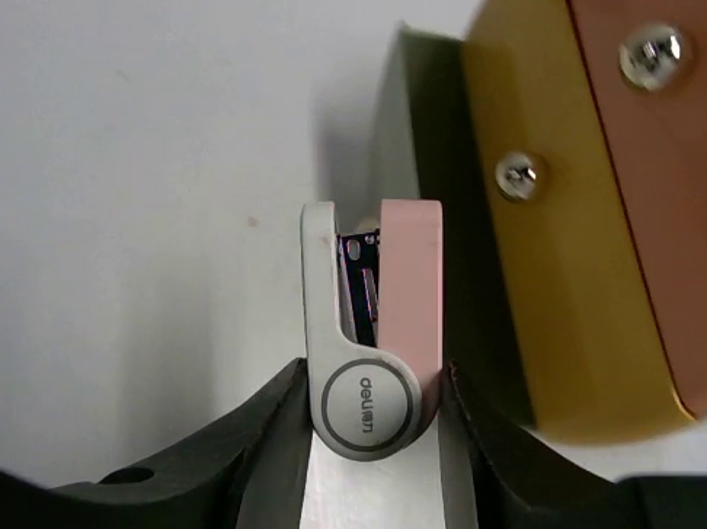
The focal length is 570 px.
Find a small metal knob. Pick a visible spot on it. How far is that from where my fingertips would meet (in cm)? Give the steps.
Where the fingertips would meet: at (376, 374), depth ≈ 14.9 cm
Small metal knob: at (653, 51), depth ≈ 18.0 cm
Ahead = object depth − fingertip depth = 18.0 − 14.9 = 3.1 cm
Right of the fingertips ≈ 8.7 cm
Down from the fingertips ≈ -9.9 cm
Total distance = √(ahead² + right² + down²) = √(3.1² + 8.7² + (-9.9)²) = 13.5 cm
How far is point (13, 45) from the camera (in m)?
0.330
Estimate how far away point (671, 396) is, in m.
0.189
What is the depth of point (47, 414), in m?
0.277
